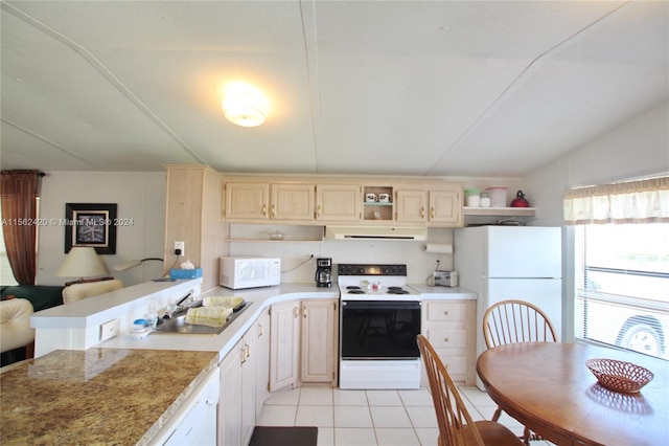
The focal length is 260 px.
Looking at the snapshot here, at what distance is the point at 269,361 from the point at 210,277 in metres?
0.98

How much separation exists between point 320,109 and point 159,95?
110 centimetres

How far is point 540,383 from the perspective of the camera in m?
1.24

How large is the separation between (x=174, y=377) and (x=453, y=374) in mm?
2633

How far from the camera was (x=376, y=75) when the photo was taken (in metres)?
1.56

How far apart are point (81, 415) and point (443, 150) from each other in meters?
2.78

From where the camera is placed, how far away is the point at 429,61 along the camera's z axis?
4.75ft

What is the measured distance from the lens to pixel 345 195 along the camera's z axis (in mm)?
2908

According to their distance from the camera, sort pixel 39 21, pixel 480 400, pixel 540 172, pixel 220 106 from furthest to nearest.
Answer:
pixel 540 172 > pixel 480 400 > pixel 220 106 > pixel 39 21

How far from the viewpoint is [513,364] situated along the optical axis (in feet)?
4.66

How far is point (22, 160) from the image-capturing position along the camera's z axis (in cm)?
280

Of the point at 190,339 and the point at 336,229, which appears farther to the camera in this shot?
the point at 336,229

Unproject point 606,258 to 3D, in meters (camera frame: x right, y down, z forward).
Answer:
(2.49, 0.32, 2.34)

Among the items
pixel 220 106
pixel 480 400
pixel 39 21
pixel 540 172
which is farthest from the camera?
pixel 540 172

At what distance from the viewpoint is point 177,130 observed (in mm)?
2148

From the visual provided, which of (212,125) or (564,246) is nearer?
(212,125)

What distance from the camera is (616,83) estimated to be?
5.52 feet

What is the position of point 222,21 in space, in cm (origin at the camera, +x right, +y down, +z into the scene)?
(-53, -95, 121)

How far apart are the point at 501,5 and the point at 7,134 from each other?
385cm

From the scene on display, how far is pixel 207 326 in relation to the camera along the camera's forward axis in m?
1.54

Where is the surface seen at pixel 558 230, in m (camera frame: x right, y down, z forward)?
(2.19, 0.08, 2.50)

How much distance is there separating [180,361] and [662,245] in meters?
3.35
